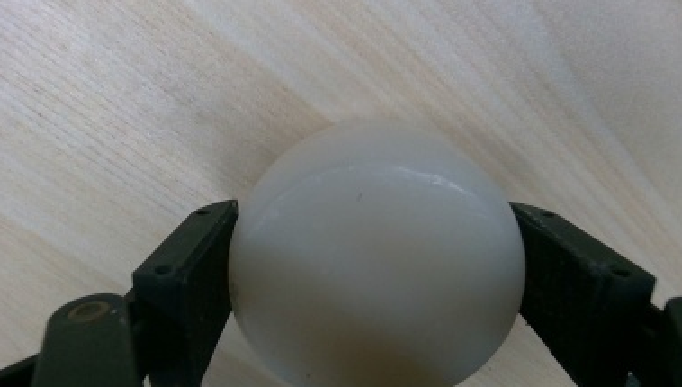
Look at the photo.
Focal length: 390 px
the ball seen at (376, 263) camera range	7 cm.
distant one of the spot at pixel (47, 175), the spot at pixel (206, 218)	The spot at pixel (47, 175).
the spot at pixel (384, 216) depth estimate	7 cm.
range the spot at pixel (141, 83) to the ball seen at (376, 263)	8 cm.
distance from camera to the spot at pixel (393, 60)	10 cm.
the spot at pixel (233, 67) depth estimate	10 cm.
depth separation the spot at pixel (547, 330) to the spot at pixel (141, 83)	2 cm.
